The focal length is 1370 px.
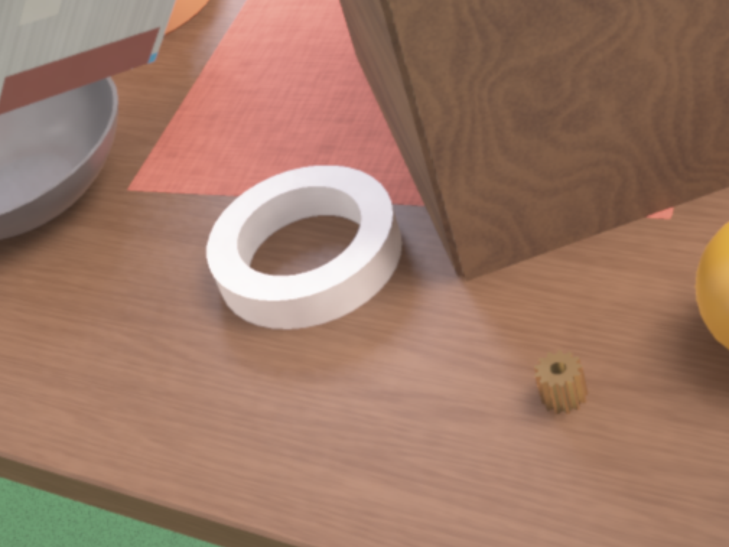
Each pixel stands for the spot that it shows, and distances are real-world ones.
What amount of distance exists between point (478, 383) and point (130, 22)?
1.042 ft

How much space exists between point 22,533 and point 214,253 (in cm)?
111.2

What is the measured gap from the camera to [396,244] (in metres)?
0.79

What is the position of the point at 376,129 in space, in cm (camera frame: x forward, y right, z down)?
(88.9, 0.7, -9.3)

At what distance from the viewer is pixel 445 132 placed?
2.298 ft

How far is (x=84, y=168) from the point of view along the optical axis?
859 mm

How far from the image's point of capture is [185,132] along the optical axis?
94.0 centimetres

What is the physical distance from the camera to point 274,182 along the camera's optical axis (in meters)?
0.84

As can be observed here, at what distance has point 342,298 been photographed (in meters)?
0.77

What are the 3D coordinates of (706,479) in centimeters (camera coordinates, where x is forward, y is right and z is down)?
(64.3, 15.8, 9.5)

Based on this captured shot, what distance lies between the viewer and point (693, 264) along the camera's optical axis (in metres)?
0.74

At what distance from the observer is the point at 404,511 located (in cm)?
67.0

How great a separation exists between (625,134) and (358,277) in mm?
163
